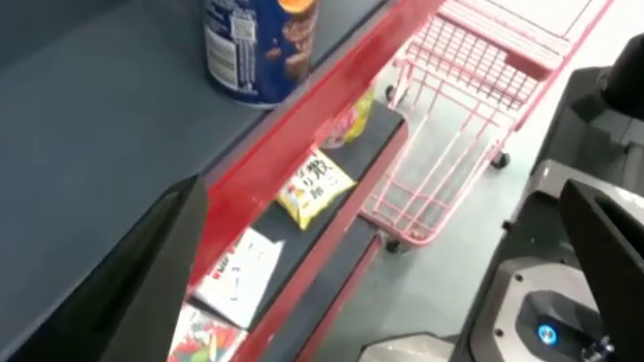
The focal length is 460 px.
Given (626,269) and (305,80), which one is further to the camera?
(305,80)

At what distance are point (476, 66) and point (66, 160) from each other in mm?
716

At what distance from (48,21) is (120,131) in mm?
110

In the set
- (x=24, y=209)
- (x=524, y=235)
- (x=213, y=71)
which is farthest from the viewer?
(x=524, y=235)

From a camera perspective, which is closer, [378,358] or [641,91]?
[641,91]

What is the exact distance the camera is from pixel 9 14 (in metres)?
0.315

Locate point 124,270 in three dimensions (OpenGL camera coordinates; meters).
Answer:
(-0.039, -0.018, -0.091)

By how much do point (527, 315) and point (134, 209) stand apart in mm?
320

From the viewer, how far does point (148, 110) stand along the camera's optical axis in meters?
0.279

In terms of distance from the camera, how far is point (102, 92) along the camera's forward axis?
28.4 cm

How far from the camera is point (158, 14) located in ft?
1.087

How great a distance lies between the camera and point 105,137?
0.867 feet

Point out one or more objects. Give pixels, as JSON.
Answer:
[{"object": "pink wire cart", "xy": [464, 123]}]

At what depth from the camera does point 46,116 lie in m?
0.269

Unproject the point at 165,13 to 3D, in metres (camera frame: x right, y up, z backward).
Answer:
(-0.109, 0.116, -0.333)

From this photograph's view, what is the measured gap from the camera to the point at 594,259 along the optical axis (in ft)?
0.344

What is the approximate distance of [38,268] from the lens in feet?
0.706

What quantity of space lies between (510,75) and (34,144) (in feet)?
2.471
